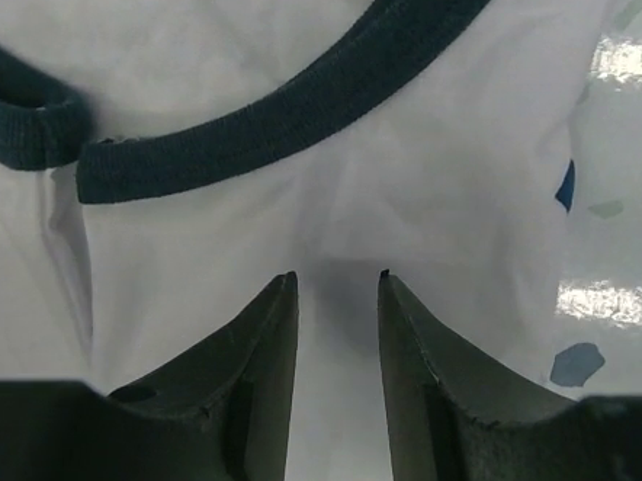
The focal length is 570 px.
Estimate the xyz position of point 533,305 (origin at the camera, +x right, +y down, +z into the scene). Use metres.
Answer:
(0.059, 0.018, 0.156)

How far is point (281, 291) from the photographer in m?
0.127

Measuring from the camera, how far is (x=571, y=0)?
0.131m

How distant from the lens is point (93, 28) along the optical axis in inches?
6.31

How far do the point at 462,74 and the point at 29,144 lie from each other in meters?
0.111

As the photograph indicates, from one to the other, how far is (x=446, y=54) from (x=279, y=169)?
5.4cm

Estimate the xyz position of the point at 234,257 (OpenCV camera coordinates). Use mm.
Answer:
(-25, 5, 169)

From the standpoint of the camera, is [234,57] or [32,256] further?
[32,256]

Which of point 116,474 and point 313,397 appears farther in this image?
point 313,397

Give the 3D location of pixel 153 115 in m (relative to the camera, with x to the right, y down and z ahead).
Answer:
(-0.048, -0.036, 0.164)

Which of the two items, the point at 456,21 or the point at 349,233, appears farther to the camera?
the point at 349,233

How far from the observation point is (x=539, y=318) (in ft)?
0.513

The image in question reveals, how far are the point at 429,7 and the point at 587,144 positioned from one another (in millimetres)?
54

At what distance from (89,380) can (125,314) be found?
30 mm

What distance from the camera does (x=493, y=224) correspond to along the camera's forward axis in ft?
0.497

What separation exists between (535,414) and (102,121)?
0.146 meters

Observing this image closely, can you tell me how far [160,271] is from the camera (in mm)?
176

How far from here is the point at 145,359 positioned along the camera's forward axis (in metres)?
0.186

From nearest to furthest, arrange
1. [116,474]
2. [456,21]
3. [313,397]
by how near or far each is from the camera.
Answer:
[116,474], [456,21], [313,397]

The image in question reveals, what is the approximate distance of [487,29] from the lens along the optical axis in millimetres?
137

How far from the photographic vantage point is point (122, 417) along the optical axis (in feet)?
0.135

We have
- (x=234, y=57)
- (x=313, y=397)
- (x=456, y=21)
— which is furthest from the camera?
(x=313, y=397)
